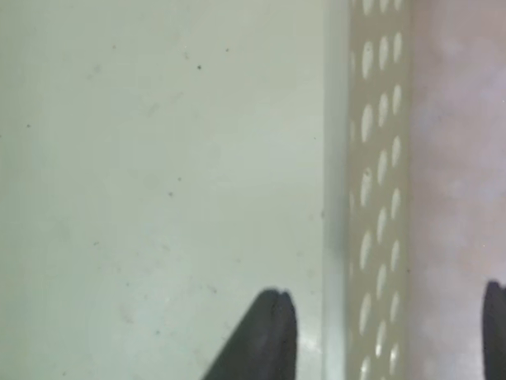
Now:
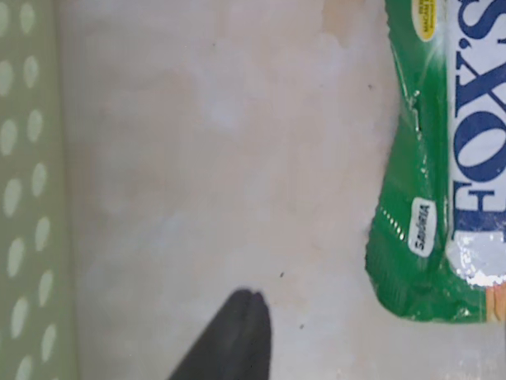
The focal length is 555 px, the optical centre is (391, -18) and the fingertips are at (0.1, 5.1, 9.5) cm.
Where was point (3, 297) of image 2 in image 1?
[375, 82]
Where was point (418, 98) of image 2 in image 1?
out of view
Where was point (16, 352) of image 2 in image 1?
[379, 140]
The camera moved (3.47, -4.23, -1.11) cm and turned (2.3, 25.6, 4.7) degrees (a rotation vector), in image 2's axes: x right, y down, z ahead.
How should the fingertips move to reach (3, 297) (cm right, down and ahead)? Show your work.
Match in image 1: (375, 82)
Lens distortion: small, but non-square pixels can throw off triangulation
Depth: about 14.4 cm
Right of the camera: about -10.1 cm
Down from the camera: about 7.6 cm
Offset = (right, down, depth) - fingertips = (-10.1, 7.6, 14.4) - (0.1, 5.1, 9.5) = (-10.2, 2.5, 4.9) cm
If I closed now, would that point be between the fingertips? no
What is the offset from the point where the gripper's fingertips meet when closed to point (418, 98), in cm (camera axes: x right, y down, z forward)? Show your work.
Match in image 1: out of view, so can't triangulate
Depth: about 19.1 cm
Right of the camera: about 0.9 cm
Down from the camera: about 3.7 cm
Offset = (right, down, depth) - fingertips = (0.9, 3.7, 19.1) - (0.1, 5.1, 9.5) = (0.8, -1.4, 9.6) cm
If I closed now, would that point be between the fingertips? no
